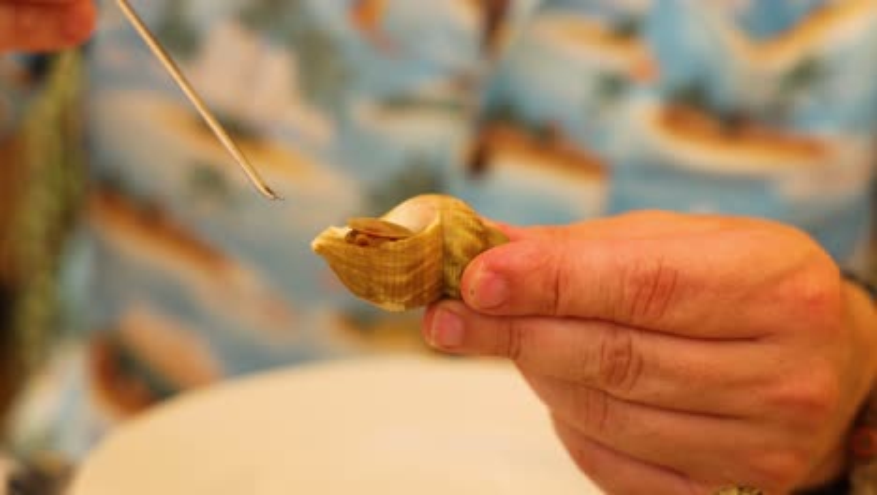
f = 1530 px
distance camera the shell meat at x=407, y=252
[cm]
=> The shell meat at x=407, y=252 has a depth from the camera of 39.2 centimeters.
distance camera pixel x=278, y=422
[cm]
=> Pixel x=278, y=422 has a depth from the camera of 53.7 centimeters.
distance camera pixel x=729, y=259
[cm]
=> Pixel x=729, y=259 has a depth from the camera of 41.6 centimeters.
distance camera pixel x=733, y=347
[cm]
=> Pixel x=733, y=347 has a depth from the camera of 42.6 centimeters.
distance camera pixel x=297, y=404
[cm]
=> Pixel x=297, y=404 has a depth from the camera of 55.0 centimeters.
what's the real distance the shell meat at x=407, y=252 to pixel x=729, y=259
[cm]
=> Taking depth into account, the shell meat at x=407, y=252 and pixel x=729, y=259 are 9.1 centimeters apart.
